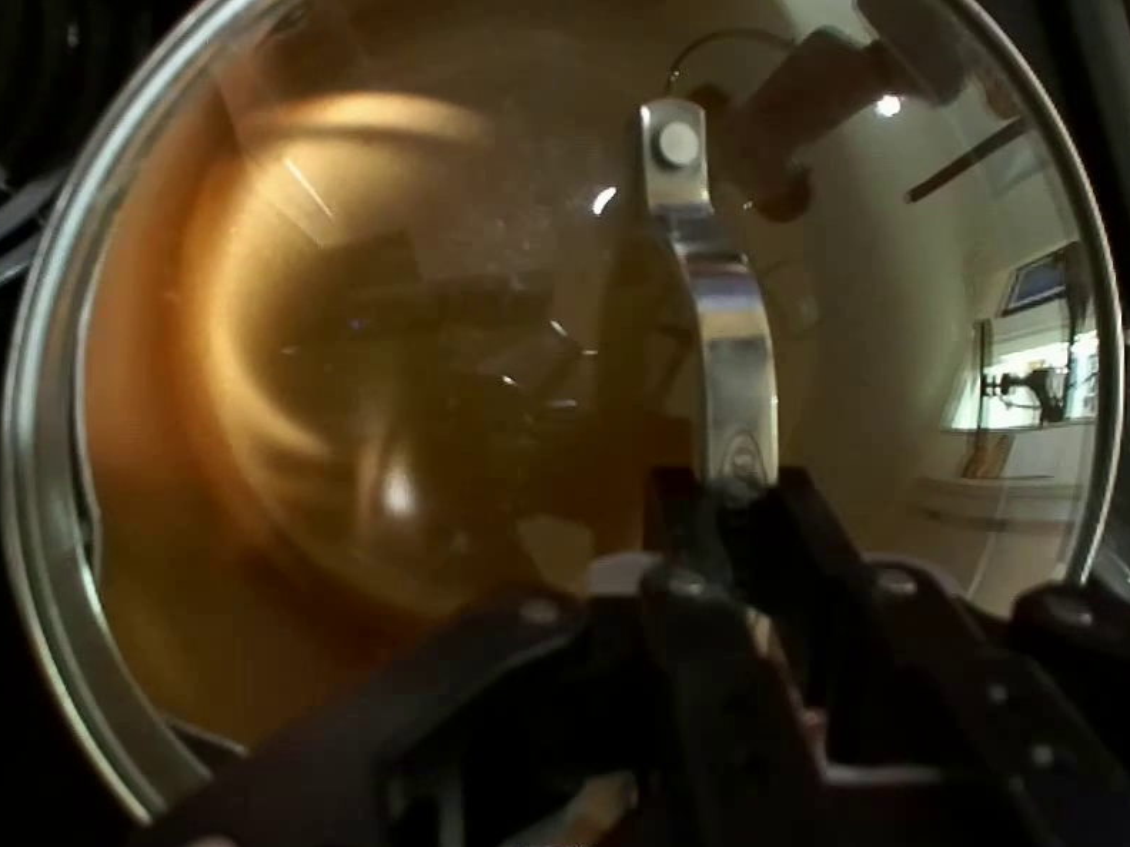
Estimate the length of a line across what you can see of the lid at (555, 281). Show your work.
Real size ≈ 20.9 cm
Edge pixels: (12, 377), (1085, 188)
Apparent size = sqrt((1085 - 12)^2 + (377 - 188)^2) = 1090 px
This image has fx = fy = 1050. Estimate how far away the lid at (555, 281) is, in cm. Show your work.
Depth = focal length * real size / apparent size = 1050 * 20.9 / 1090 = 20.1 cm
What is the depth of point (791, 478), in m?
0.162
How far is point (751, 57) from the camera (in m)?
0.218
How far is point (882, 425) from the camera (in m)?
0.237
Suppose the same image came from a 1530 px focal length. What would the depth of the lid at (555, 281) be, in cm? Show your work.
Depth = focal length * real size / apparent size = 1530 * 20.9 / 1090 = 29.3 cm
